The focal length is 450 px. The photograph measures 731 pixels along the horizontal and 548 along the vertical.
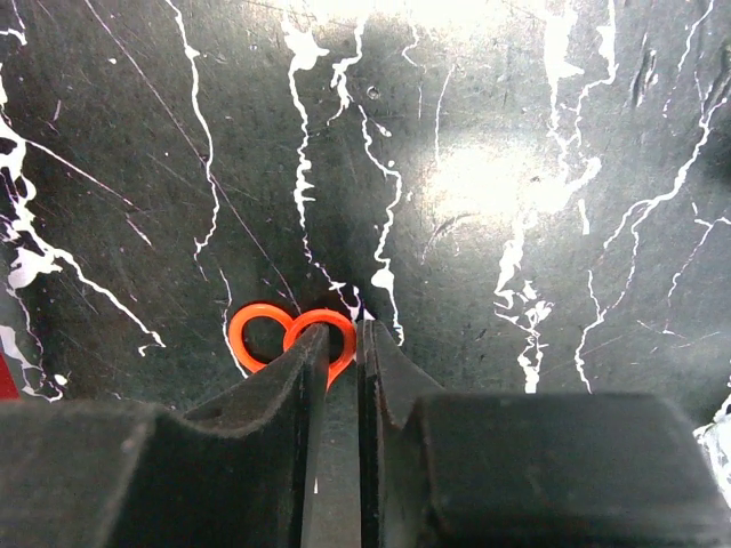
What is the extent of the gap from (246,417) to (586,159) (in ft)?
0.372

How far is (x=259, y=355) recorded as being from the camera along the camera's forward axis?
155 millimetres

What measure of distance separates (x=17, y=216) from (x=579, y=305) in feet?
0.583

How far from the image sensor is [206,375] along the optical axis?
0.160m

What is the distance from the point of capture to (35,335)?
152mm

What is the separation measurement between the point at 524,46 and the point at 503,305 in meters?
0.076

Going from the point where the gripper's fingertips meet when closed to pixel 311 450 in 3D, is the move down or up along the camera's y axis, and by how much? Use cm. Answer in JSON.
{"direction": "down", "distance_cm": 2.6}

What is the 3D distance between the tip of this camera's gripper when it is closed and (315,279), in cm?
1.9

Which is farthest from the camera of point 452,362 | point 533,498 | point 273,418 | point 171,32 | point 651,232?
point 452,362

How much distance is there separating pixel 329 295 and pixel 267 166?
0.146 ft

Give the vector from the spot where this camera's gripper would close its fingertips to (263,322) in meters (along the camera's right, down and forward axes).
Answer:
(-0.026, -0.002, 0.000)

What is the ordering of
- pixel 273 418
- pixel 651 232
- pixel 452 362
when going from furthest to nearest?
1. pixel 452 362
2. pixel 651 232
3. pixel 273 418

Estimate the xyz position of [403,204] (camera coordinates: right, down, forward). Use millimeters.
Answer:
(11, -22, 132)

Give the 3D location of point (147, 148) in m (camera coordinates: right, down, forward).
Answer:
(-0.061, -0.036, 0.125)

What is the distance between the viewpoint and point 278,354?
155mm

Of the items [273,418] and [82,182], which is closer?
[273,418]

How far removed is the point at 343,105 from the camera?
120 millimetres

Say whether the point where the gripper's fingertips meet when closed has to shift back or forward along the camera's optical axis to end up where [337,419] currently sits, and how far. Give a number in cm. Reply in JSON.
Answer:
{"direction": "forward", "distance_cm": 1.9}

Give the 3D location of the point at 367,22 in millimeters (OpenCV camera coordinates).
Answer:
(0, -64, 111)

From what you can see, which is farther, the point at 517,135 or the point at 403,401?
the point at 517,135

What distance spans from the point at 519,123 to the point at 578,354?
0.083m

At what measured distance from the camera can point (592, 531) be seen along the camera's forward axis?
2.8cm

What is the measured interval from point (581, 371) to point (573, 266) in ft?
0.141

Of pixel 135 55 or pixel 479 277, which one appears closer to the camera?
pixel 135 55

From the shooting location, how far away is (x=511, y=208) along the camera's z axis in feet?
0.436

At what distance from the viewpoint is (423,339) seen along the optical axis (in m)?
0.153

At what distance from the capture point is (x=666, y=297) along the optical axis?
0.480ft
